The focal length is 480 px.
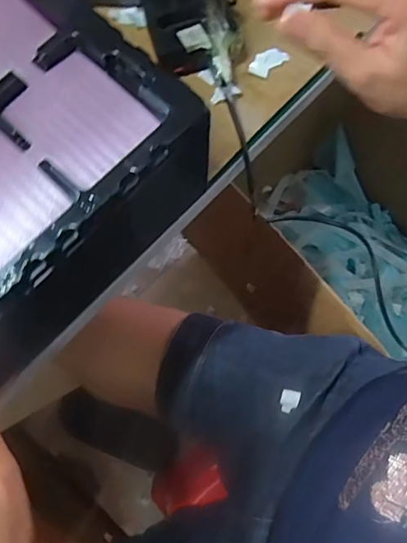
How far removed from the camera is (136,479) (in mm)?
992

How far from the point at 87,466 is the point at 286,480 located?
2.254ft

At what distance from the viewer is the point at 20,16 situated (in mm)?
373

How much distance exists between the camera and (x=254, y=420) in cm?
50.3

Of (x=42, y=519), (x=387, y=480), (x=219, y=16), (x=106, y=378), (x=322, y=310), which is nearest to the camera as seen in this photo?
(x=387, y=480)

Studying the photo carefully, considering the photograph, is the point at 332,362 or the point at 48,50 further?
the point at 332,362

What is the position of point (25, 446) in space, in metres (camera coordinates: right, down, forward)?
(-0.381, 0.383, 0.972)

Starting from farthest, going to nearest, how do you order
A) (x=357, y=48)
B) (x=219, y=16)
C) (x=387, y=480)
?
(x=219, y=16) > (x=357, y=48) > (x=387, y=480)

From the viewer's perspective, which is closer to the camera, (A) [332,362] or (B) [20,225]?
(B) [20,225]

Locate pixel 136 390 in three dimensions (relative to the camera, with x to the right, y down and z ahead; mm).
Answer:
(-83, 153, 577)

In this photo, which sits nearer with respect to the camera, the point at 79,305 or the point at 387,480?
the point at 387,480

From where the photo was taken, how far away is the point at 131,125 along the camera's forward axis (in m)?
0.34

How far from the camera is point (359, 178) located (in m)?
1.10

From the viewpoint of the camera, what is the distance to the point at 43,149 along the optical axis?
335 millimetres

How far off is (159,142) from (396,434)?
0.811 ft

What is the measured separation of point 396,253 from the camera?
1060 mm

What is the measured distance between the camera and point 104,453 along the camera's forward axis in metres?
1.00

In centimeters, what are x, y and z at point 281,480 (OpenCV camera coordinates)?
(7.5, 20.5, 44.2)

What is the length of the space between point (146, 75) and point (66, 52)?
2.53 inches

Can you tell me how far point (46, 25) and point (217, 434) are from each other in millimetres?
403

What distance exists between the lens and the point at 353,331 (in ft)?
2.16

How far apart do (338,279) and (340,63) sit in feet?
2.29

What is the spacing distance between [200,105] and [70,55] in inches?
4.04
